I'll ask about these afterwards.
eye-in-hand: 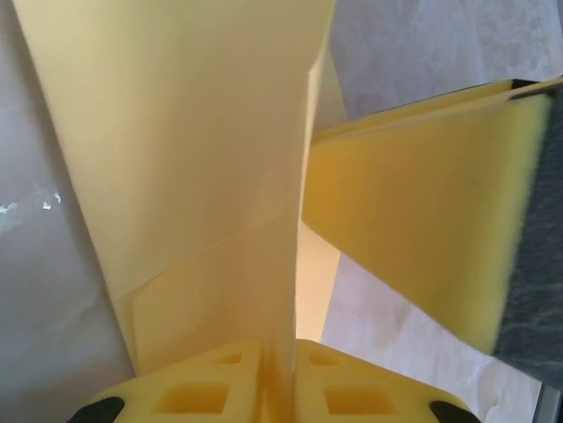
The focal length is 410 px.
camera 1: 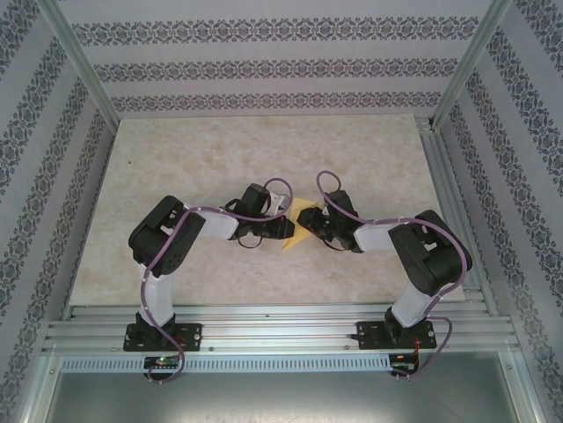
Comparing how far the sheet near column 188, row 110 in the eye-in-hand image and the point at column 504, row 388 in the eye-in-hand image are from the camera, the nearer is the sheet near column 188, row 110 in the eye-in-hand image.
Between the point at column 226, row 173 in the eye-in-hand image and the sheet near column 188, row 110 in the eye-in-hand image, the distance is 17mm.
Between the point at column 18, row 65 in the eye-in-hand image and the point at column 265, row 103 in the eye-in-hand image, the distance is 58mm.
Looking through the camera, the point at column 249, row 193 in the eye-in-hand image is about 103mm away.
